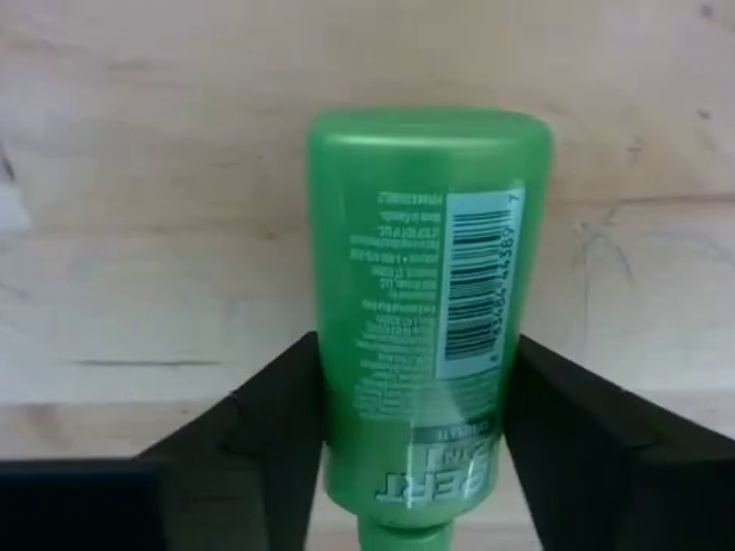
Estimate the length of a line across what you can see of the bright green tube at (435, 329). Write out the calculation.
Real size ≈ 3.4 cm
Endpoints: (319, 329), (518, 329)
Size in the image = 518 − 319 = 199 px
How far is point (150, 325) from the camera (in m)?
0.11
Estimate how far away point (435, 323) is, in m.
0.08
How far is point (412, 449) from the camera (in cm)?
8.6
